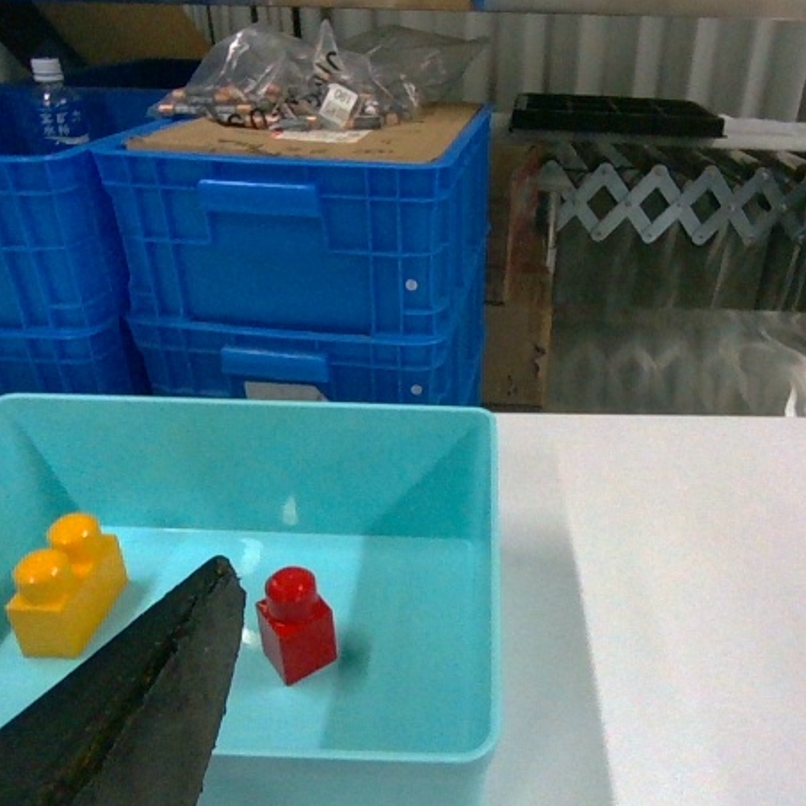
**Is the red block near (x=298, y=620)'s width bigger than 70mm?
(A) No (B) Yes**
(A) No

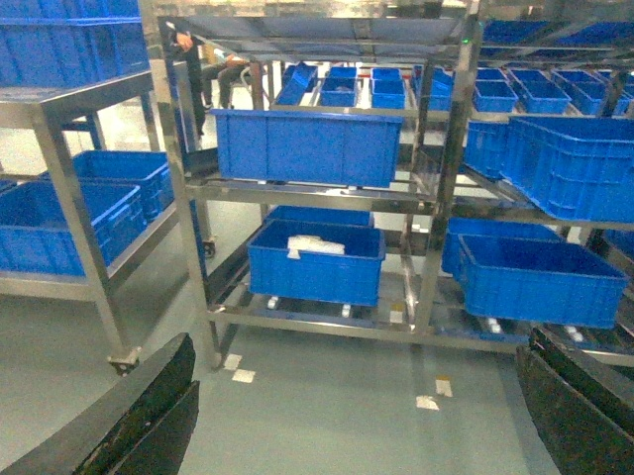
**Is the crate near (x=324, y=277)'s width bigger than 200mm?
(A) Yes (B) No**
(A) Yes

